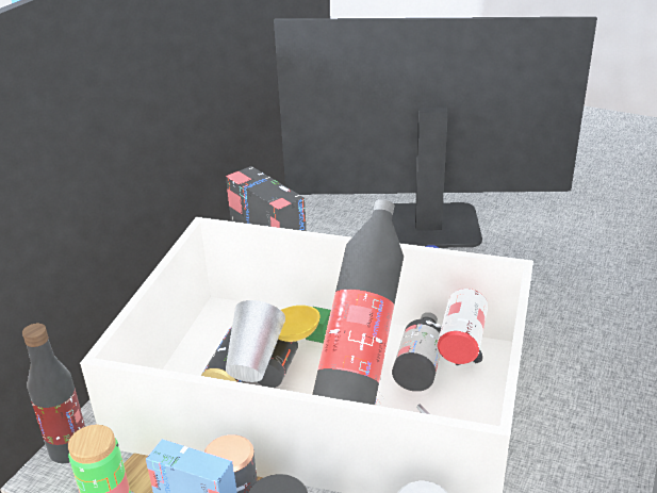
Input: The point at (157, 448) vs the point at (85, 415), which is nearer the lens?
Output: the point at (157, 448)
Input: Quick one: the monitor at (432, 111) nearer the lens than the point at (466, 323)?
Output: no
Input: Depth reading at the bottle at (362, 311)? Say it as you would aloud.
Output: one hundred thirteen centimetres
Input: Has the point at (521, 227) got more than 100 centimetres of space between it and the camera?
Output: yes
Input: How much is the distance from the monitor at (432, 111) to the bottle at (362, 311)? Say it as you would aloud.
Output: fifty-nine centimetres
Input: From this vantage point, how far off is the point at (246, 322)? Say it as you would aloud.
Output: one hundred twenty-eight centimetres
